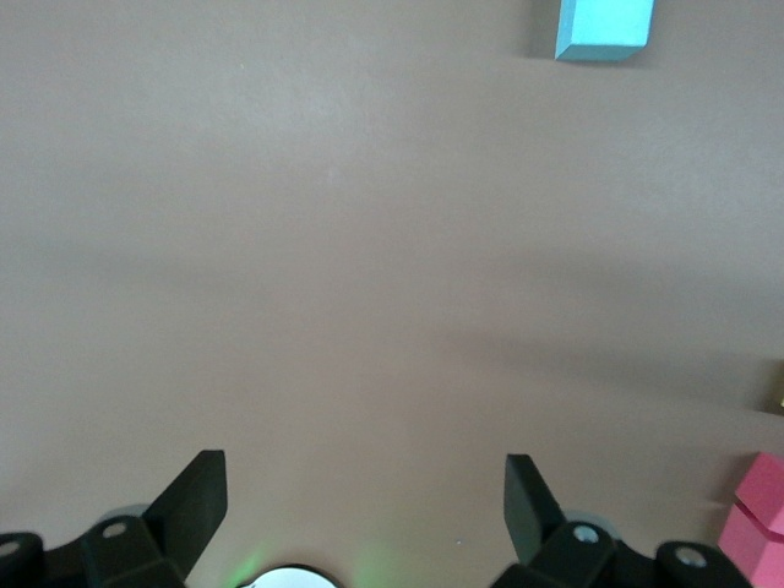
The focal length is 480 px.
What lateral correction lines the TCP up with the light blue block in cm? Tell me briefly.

About 17.5 cm right.

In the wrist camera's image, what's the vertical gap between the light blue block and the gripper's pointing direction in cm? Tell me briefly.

26.3 cm up in the wrist view.

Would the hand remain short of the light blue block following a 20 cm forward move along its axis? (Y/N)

Y

